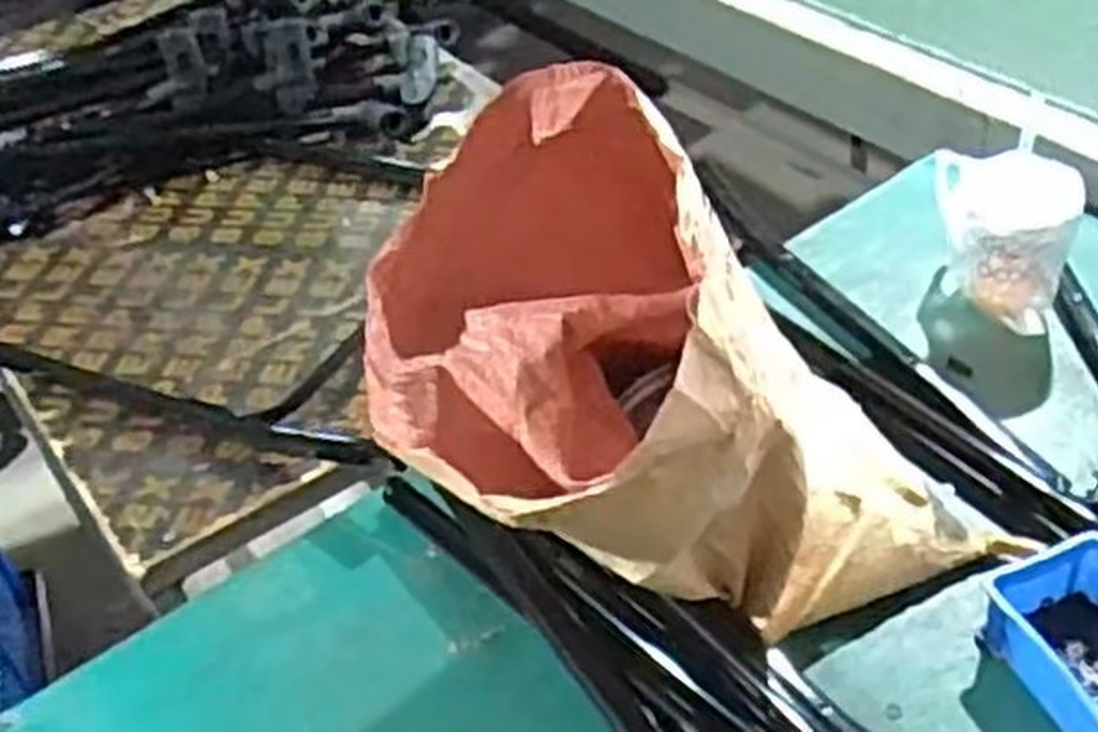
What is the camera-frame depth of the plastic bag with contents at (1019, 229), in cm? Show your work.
Edge pixels: (1020, 148), (1021, 332)
Actual size across the line of sight ≈ 15.4 cm
Size in pixels = √((1021 − 1020)² + (332 − 148)²) = 184 px
Focal length ≈ 1200 px
Depth = focal length × actual size / size in pixels = 1200 × 15.4 / 184 = 100.4 cm
